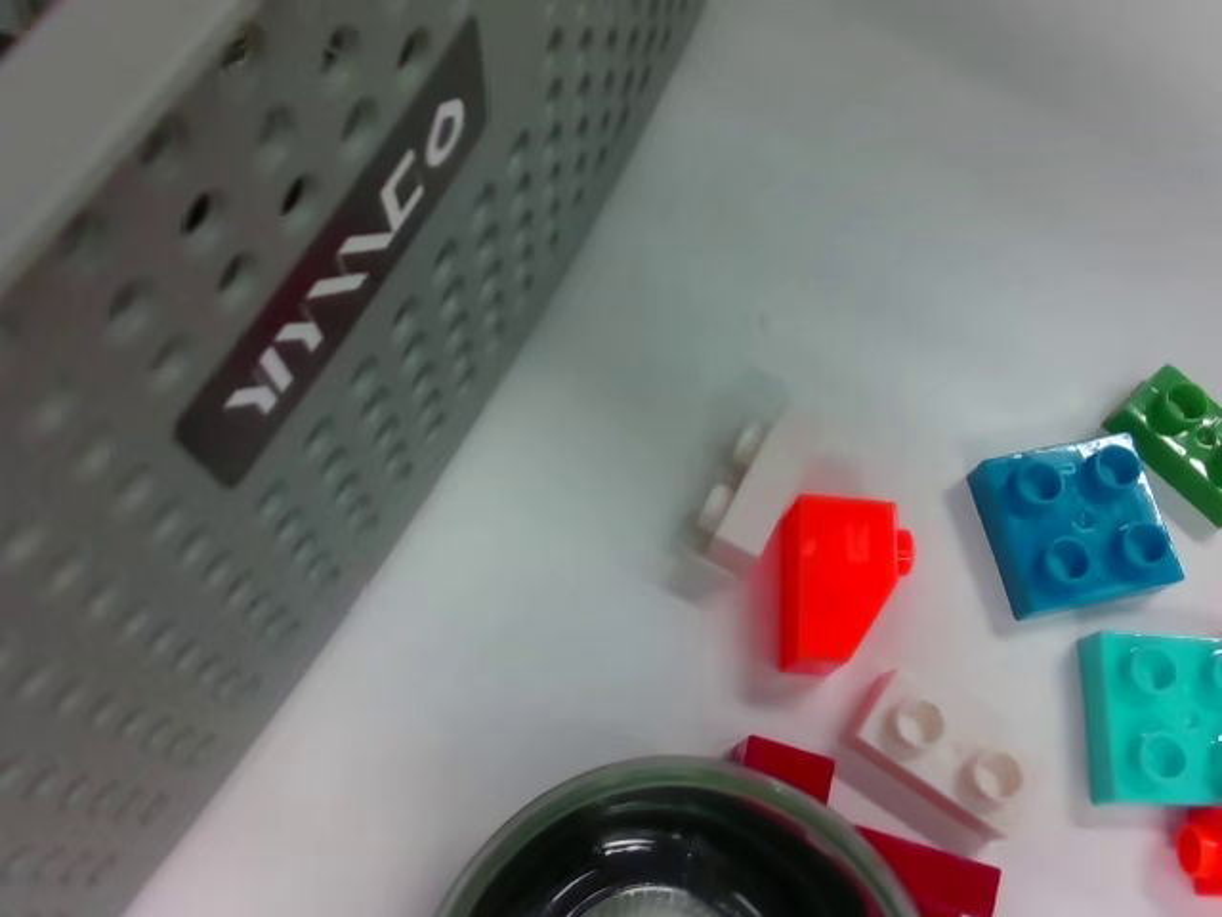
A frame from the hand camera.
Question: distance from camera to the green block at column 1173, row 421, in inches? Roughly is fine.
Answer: about 9 in

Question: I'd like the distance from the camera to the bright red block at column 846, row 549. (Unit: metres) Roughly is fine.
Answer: about 0.21 m

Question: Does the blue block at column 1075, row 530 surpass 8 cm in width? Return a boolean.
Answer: false

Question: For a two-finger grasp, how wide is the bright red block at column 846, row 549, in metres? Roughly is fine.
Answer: about 0.02 m

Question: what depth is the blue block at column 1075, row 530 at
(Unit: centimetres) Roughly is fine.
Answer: about 22 cm

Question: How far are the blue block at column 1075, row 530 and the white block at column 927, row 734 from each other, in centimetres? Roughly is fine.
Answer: about 5 cm

